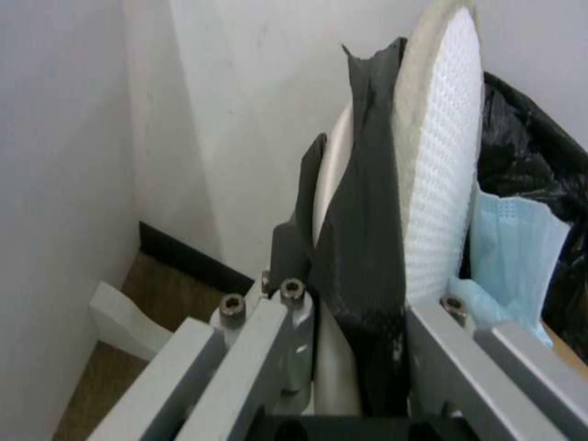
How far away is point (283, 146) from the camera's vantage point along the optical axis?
0.935 ft

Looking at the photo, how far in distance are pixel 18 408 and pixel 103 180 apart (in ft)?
0.50

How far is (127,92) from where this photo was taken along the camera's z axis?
0.807 feet

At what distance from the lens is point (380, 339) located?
0.290ft

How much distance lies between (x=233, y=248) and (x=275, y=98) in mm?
206

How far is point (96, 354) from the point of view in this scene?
1.228 feet

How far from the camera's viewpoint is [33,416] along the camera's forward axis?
0.27 meters

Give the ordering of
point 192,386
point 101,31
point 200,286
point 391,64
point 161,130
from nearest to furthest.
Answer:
point 192,386
point 391,64
point 101,31
point 161,130
point 200,286

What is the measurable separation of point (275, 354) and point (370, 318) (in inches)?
1.16

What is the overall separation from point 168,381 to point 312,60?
20.2 cm

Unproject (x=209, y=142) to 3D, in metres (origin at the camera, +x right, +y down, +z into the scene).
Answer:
(-0.086, -0.058, 0.305)

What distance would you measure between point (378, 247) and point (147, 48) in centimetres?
24.3

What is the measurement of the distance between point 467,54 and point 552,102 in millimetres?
136

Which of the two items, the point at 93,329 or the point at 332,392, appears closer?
the point at 332,392

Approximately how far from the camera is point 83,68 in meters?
0.18

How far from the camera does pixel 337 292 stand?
0.09 meters

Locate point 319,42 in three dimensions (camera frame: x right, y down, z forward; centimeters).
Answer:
(1.9, -9.6, 21.6)

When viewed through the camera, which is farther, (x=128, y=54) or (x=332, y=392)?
(x=128, y=54)

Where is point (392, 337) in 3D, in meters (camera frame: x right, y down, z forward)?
(0.030, 0.026, 0.088)

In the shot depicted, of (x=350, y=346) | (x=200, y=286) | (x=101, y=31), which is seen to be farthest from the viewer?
(x=200, y=286)

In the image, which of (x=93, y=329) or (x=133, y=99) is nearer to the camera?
(x=133, y=99)

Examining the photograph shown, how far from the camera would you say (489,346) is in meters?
0.08

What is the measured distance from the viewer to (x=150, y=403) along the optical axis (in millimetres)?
61
